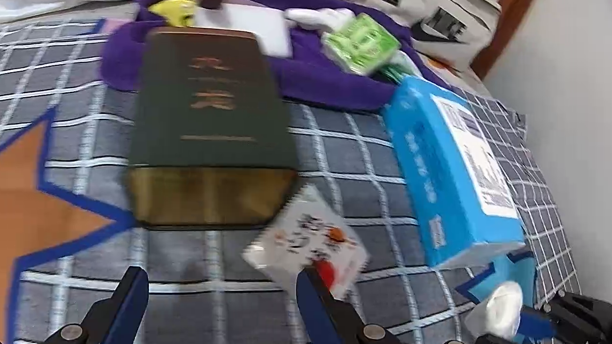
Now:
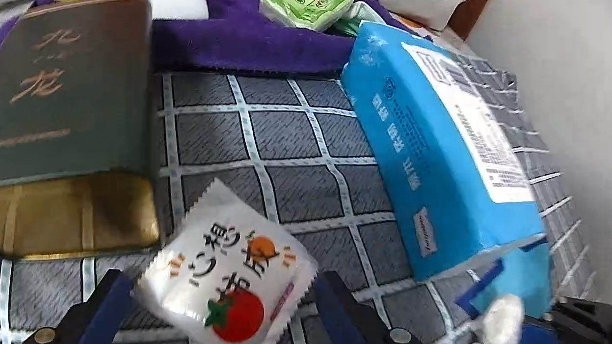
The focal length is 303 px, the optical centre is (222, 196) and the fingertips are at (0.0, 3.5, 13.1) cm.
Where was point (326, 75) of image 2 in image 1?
[371, 112]
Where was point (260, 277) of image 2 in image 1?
[335, 253]
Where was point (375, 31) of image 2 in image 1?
[414, 84]
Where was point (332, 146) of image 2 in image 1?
[375, 167]
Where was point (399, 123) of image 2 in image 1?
[424, 155]
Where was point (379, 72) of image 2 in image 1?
[413, 116]
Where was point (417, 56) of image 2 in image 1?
[441, 106]
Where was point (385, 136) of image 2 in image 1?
[413, 163]
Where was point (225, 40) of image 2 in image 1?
[309, 80]
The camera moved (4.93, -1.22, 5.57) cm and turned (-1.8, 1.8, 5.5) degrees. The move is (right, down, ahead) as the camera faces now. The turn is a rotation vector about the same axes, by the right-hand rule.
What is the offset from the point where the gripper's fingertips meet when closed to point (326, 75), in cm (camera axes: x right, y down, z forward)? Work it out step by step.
In image 1: (371, 112)
Lens distortion: too large to triangulate
Estimated depth ≈ 20.9 cm
Right of the camera ≈ 8.0 cm
Down from the camera ≈ -9.2 cm
Offset = (right, down, depth) − fingertips = (8.0, -9.2, 20.9) − (0.0, 3.5, 13.1) = (8.0, -12.7, 7.8) cm
Between the fingers? no
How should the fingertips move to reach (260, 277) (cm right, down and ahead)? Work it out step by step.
In image 1: (335, 253)
Lens distortion: too large to triangulate
Estimated depth ≈ 12.4 cm
Right of the camera = (x − centre x) × depth ÷ focal length = (260 − 222) × 12.4 ÷ 303 = 1.6 cm
Down from the camera = (y − centre y) × depth ÷ focal length = (277 − 196) × 12.4 ÷ 303 = 3.3 cm
Offset = (right, down, depth) − fingertips = (1.6, 3.3, 12.4) − (0.0, 3.5, 13.1) = (1.6, -0.2, -0.7) cm
Between the fingers? yes
